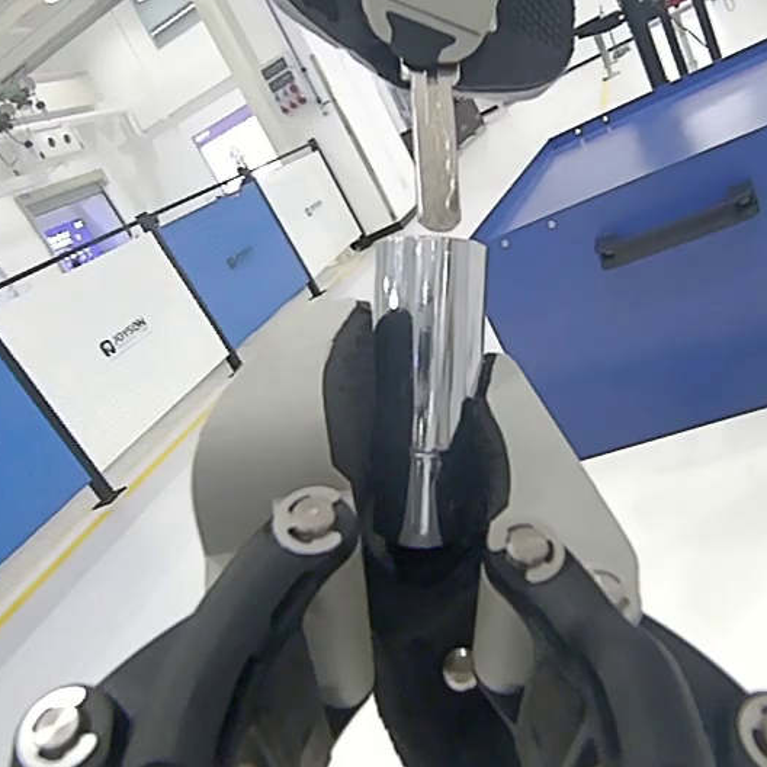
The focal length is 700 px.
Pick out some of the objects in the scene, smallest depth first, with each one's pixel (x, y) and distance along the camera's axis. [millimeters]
1. blue partition panel: [234, 252]; 4996 mm
2. white partition panel: [302, 192]; 6030 mm

